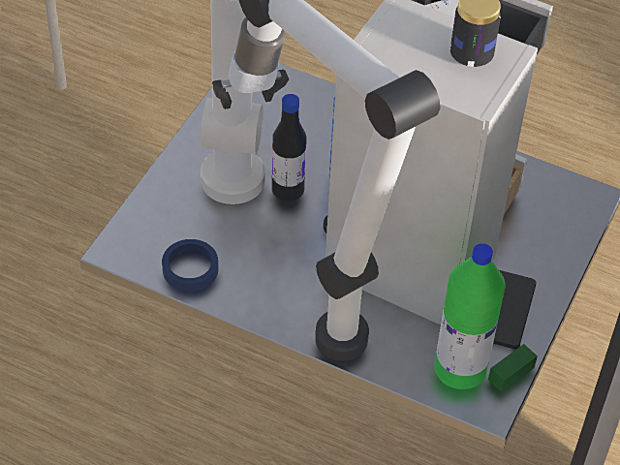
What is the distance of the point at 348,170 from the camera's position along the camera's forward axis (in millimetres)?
2376

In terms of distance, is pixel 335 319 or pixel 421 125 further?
pixel 335 319

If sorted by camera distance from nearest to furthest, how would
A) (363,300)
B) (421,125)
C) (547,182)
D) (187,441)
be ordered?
(421,125) → (363,300) → (547,182) → (187,441)

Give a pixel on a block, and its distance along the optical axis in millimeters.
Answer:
[512, 367], 2450 millimeters

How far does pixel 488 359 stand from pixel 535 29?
54.0 cm

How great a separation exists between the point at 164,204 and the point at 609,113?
6.126 feet

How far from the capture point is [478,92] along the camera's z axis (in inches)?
85.90

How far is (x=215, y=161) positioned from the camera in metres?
2.667

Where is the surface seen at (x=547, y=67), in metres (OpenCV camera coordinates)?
(0.683, -0.475, 4.284)

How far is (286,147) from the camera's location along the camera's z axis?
2.600m

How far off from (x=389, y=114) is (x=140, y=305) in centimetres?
187.1

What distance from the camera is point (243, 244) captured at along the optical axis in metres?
2.641

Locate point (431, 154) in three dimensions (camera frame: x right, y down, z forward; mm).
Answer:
(184, -118, 2250)

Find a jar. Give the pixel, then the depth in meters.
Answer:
(475, 31), 2.153 meters

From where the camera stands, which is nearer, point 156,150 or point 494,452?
point 494,452

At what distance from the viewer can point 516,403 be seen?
2.447 m

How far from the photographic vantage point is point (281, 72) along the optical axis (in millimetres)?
2382

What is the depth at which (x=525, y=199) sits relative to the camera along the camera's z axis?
8.952 ft

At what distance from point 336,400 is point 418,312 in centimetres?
103.6
